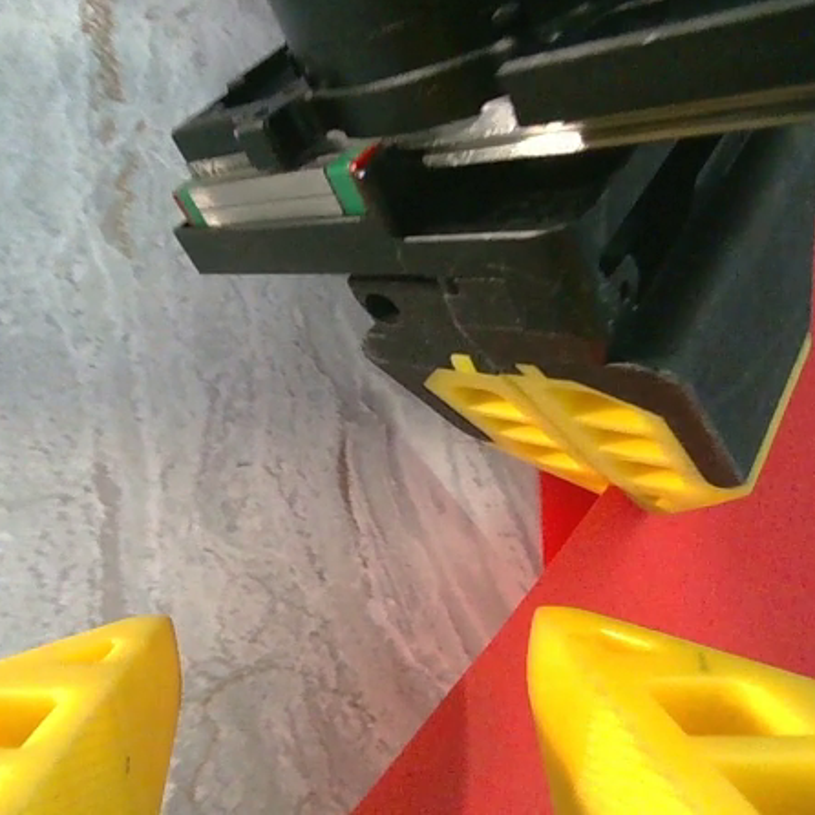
Are the gripper and the red paper at (803,576) aligned to within 2 inches? Nope.
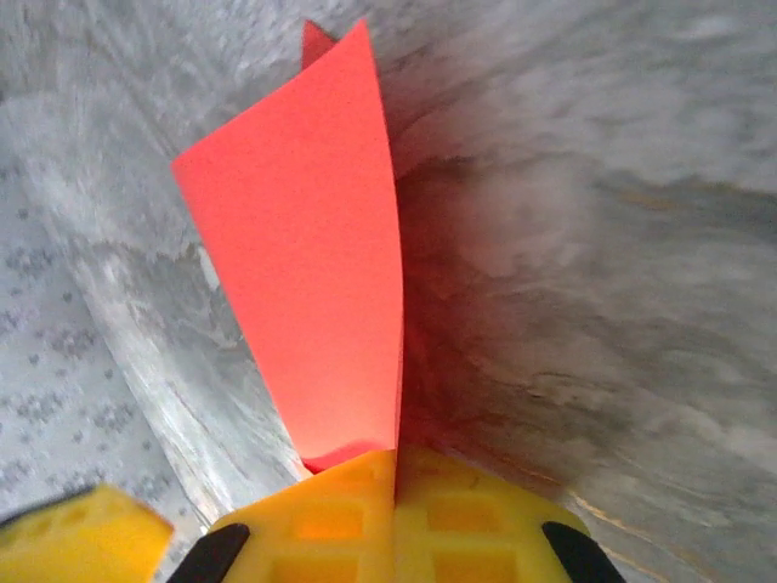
Are the gripper and the slim red paper plane at (289,194) aligned to within 1 inch? Nope.
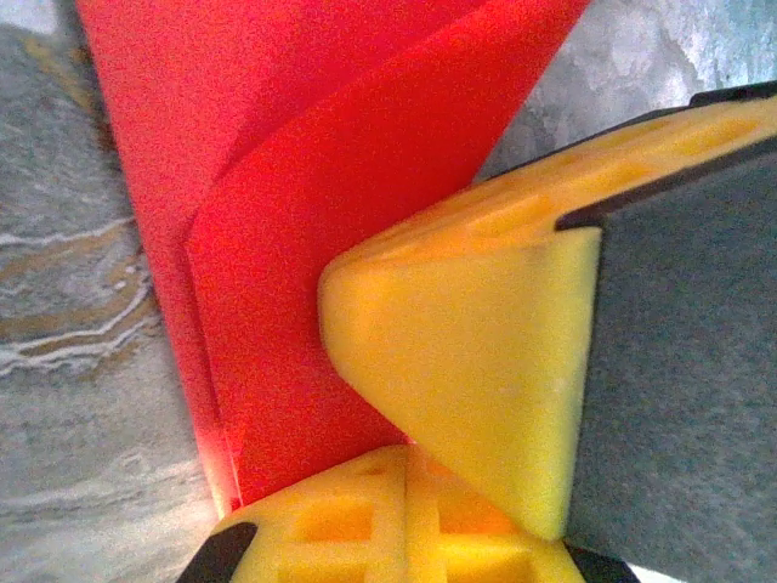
Are the gripper and the red paper at (352,114) aligned to within 1 inch? Nope.
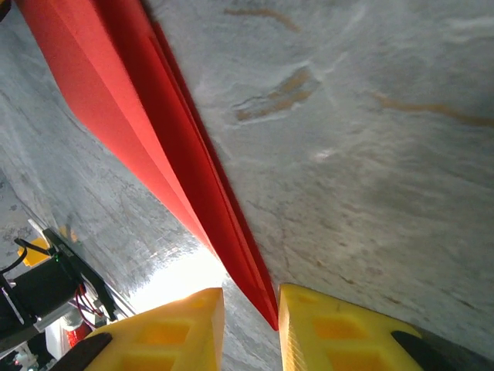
Are the gripper and the slim red paper plane at (112,63) aligned to within 1.5 inches? Nope.
